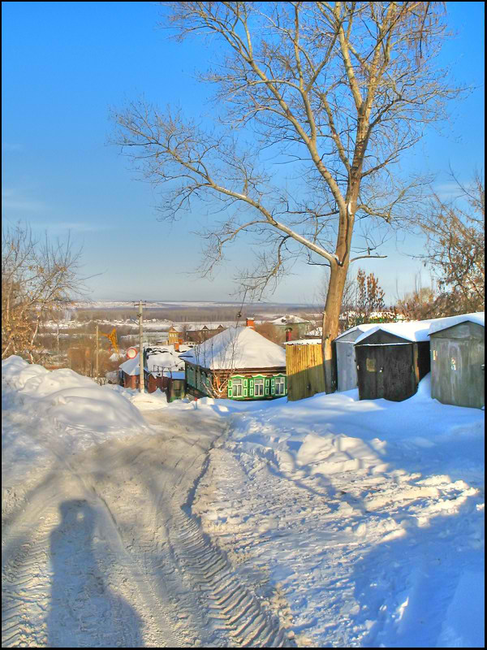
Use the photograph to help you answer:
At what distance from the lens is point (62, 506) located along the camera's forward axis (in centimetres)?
721

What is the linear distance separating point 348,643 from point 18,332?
13456mm

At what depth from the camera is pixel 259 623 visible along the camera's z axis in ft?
14.0

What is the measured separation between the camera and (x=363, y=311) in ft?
135

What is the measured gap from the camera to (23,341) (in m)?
16.0

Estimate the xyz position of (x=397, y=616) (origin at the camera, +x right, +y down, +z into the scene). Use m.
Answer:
(1.11, 2.10, 4.02)

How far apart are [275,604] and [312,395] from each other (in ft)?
54.3

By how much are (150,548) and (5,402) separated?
6359 mm

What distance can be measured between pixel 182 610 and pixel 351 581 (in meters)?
1.43

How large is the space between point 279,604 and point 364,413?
8593mm

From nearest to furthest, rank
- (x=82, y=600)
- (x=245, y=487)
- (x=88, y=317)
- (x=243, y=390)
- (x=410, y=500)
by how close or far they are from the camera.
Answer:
(x=82, y=600), (x=410, y=500), (x=245, y=487), (x=88, y=317), (x=243, y=390)

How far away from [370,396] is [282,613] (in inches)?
437

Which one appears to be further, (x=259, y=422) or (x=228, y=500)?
(x=259, y=422)

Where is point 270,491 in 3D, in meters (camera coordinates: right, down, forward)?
(0.38, 2.31, 7.71)

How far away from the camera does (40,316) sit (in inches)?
687

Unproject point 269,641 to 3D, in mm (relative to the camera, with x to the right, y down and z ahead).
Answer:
(190, 2282, 4020)

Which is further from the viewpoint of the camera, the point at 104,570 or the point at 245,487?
the point at 245,487

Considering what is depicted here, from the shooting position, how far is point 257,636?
161 inches

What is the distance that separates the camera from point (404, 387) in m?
13.9

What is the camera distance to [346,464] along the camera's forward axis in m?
8.53

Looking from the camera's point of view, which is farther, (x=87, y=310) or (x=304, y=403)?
(x=87, y=310)

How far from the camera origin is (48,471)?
8.75m

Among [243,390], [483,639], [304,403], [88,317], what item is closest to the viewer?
[483,639]
